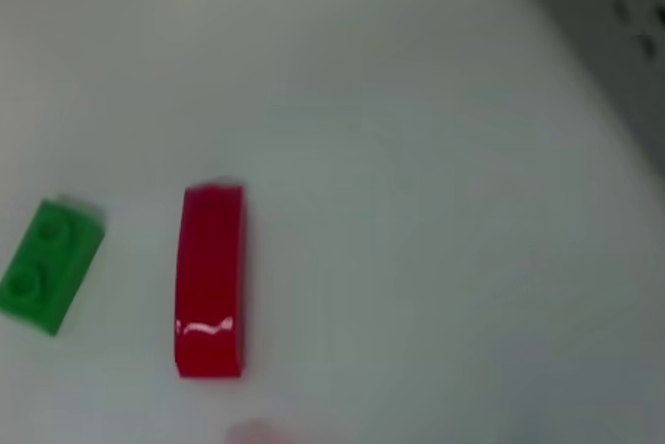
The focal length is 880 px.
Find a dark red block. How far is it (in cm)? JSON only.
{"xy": [212, 281], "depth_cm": 21.7}
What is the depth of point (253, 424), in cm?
21.9
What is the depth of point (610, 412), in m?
0.210
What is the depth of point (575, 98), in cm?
23.1
